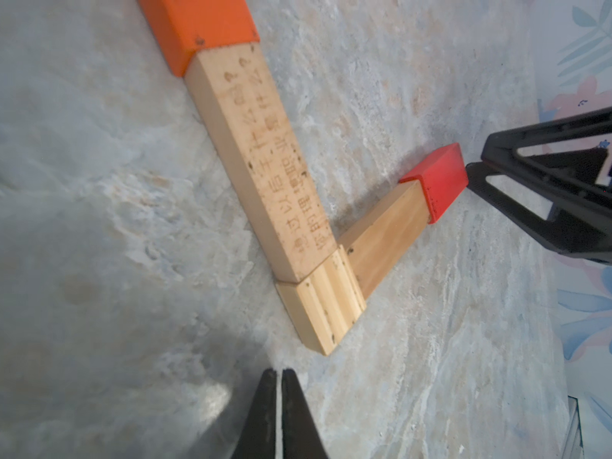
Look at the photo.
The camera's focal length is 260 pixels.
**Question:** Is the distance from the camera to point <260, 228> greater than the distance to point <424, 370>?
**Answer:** no

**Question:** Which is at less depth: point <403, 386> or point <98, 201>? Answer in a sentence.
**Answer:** Pretty sure it's point <98, 201>.

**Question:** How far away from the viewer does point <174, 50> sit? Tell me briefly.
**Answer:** Roughly 7.3 cm from the viewpoint.

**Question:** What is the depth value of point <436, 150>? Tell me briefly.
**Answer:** 19.1 cm or so.

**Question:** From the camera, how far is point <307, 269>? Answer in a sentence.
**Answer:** That's 9.5 cm.

